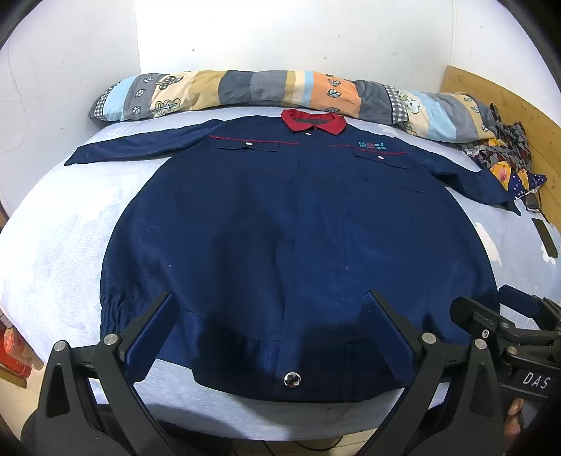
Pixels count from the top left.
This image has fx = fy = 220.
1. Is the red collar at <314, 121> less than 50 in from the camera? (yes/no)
Yes
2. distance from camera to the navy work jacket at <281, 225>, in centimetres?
25.9 cm
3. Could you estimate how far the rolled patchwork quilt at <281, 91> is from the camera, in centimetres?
59.8 cm
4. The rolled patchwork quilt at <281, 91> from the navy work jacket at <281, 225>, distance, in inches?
22.0 in
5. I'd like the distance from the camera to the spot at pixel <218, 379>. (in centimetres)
14.1 cm
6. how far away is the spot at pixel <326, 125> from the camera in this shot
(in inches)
19.6 in
